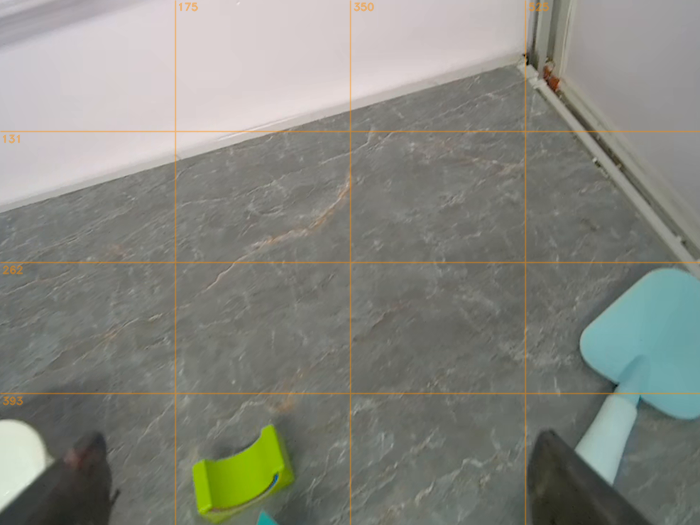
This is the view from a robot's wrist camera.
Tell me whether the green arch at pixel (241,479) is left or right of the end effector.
Pretty sure it's left.

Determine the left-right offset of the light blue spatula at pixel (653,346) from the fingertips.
Should be 22.3 centimeters to the right.

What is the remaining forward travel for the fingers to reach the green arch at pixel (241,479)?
Looks like 14.0 centimeters.

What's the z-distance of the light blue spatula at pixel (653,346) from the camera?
I'd say 31.6 centimeters.

